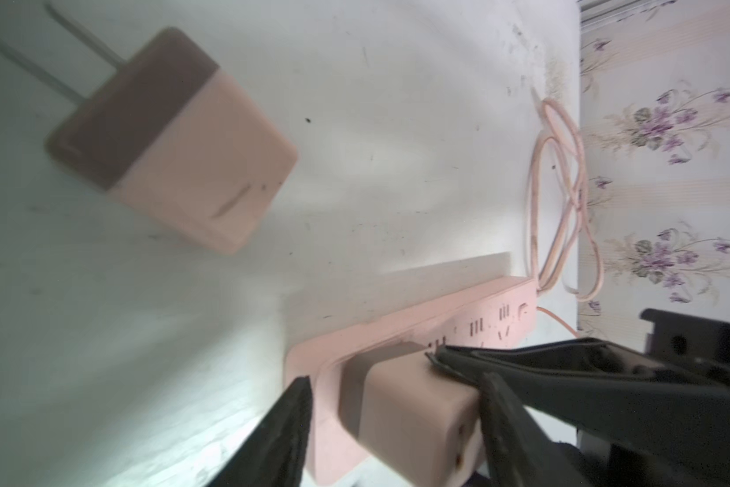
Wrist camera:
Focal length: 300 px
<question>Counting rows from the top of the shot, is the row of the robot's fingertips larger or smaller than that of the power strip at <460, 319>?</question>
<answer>Larger</answer>
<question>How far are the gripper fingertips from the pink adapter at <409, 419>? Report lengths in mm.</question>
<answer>Approximately 10 mm</answer>
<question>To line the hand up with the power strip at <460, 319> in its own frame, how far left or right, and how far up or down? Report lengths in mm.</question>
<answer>35 mm right, then 34 mm down</answer>
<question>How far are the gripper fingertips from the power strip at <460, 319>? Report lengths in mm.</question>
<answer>Approximately 81 mm</answer>
